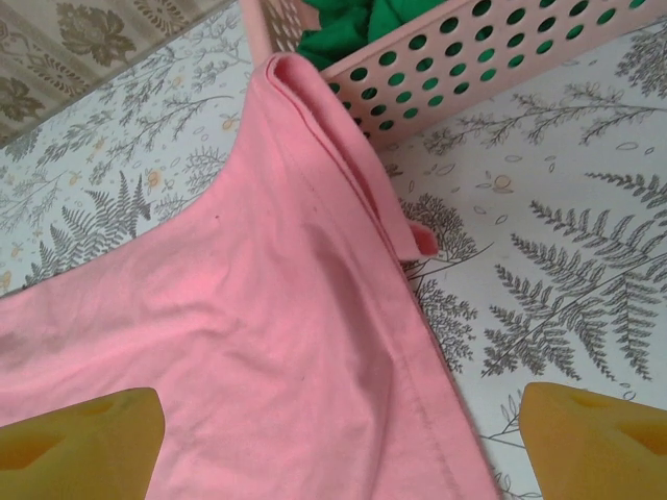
Stitching this image onto the left end of a panorama, would the basket at x=469, y=61 sit nearer the stitch line than the far edge?
yes
Pulling the basket at x=469, y=61 toward the side edge of the photo it's farthest from: left or right?
left
